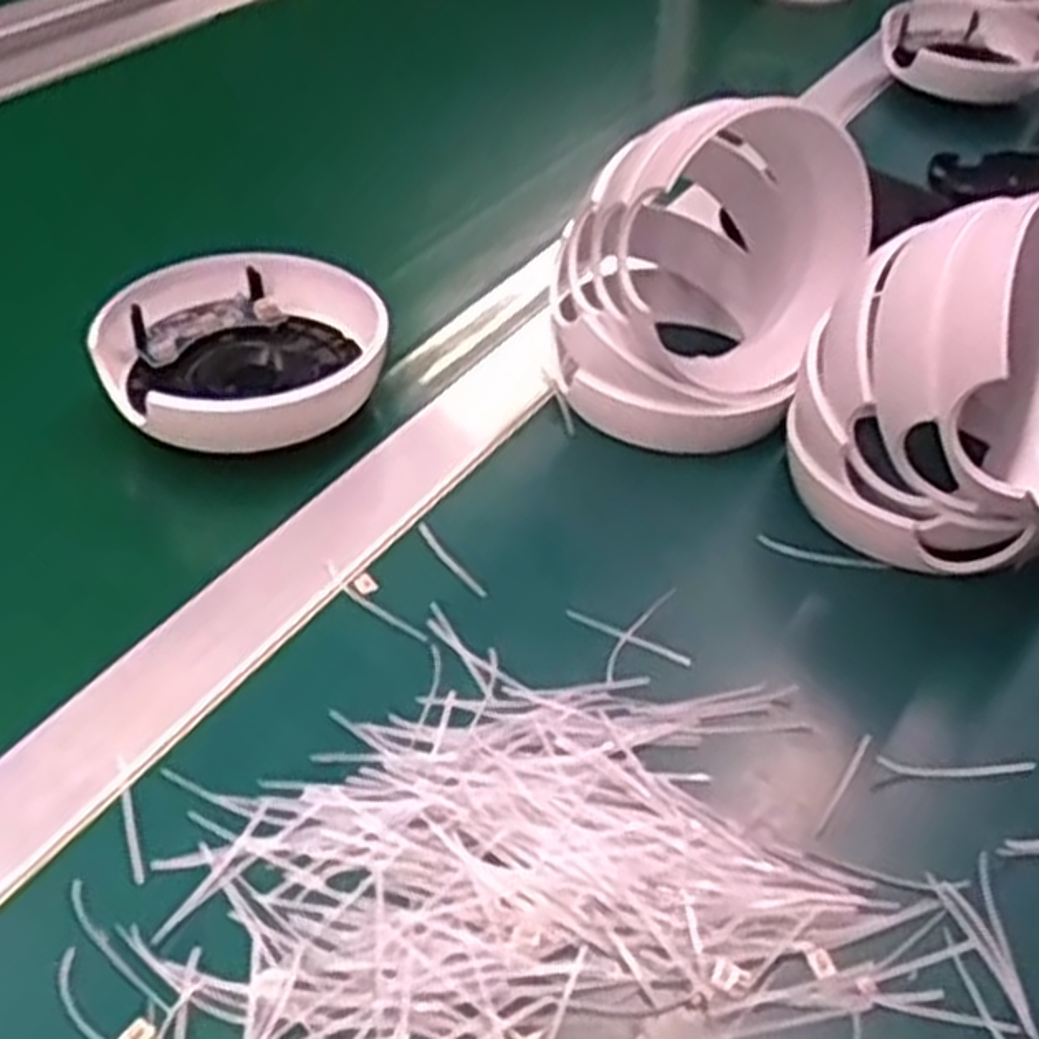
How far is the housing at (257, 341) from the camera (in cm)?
51.2
